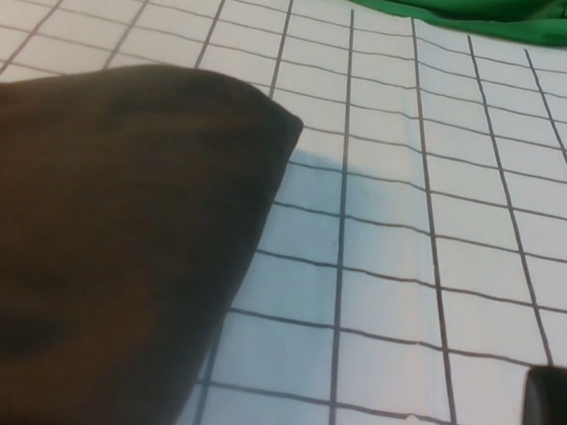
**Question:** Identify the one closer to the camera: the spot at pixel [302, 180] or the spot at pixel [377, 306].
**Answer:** spot at pixel [377, 306]

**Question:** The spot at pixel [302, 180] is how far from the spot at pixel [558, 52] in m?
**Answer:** 0.326

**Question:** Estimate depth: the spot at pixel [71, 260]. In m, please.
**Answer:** 0.271

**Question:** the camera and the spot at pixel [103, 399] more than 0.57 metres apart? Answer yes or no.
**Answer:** No.

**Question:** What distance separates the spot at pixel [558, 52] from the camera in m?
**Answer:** 0.625

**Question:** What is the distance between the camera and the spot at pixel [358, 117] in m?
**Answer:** 0.478

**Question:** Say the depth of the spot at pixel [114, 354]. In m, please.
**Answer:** 0.246

